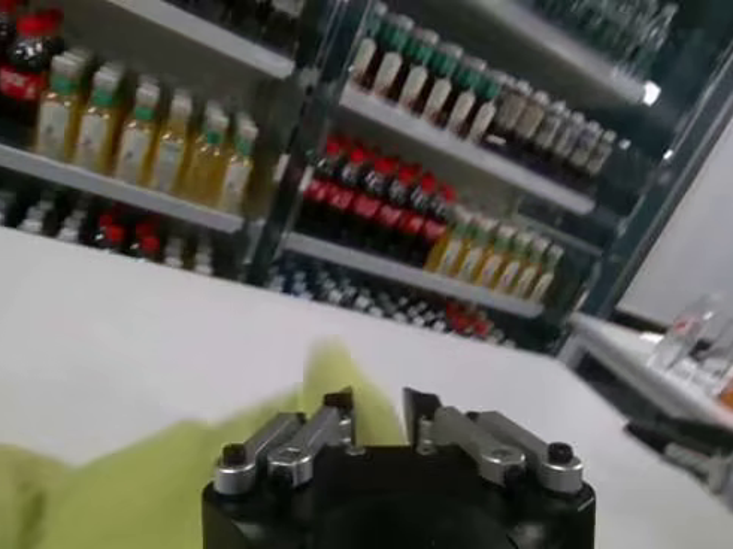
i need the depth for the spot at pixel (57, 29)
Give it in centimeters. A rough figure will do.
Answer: 100 centimeters
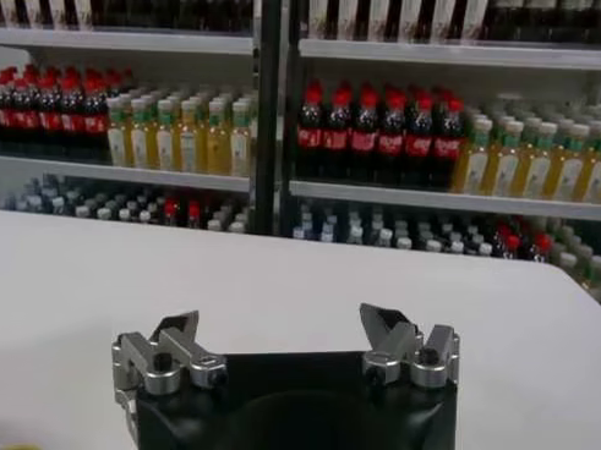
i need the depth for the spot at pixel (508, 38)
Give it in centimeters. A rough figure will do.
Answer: 100 centimeters
